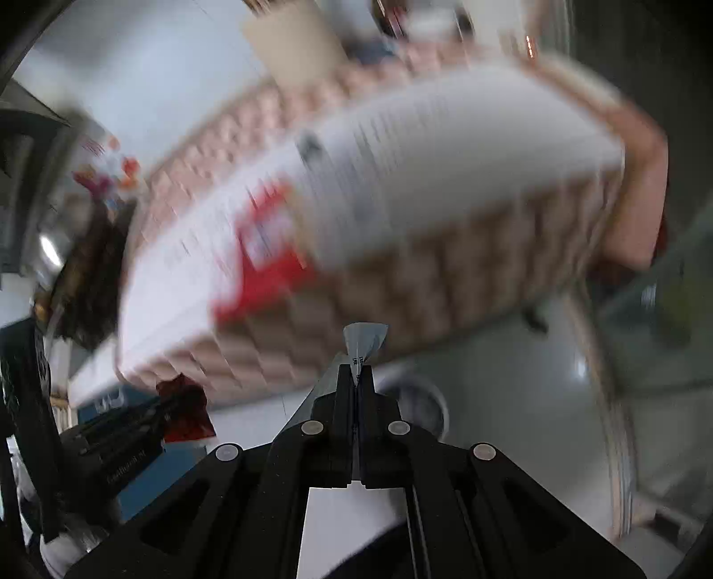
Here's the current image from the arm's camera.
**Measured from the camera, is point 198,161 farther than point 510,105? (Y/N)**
Y

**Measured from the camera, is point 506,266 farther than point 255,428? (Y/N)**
N

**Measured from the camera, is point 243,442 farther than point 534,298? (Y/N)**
Y

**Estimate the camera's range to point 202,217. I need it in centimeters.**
34.4 cm

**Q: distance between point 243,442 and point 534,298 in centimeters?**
124.4 cm

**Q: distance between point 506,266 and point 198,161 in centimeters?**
58.8 cm

